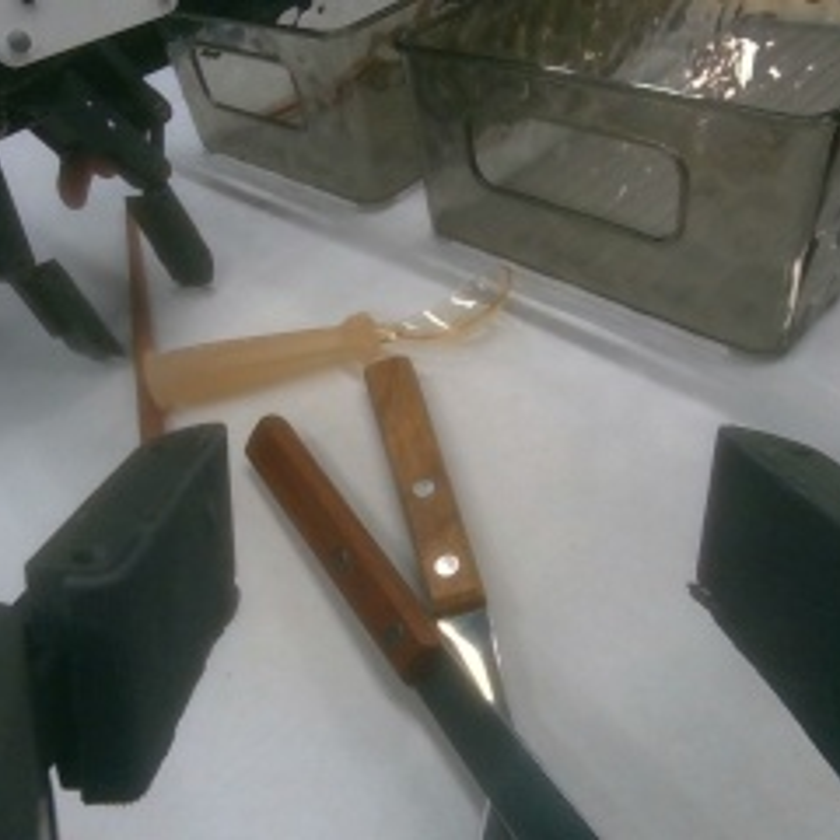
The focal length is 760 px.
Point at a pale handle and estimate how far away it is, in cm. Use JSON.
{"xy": [211, 372], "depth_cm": 25.9}
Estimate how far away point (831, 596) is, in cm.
7.6
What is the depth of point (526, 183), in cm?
25.8
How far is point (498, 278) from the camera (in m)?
0.286
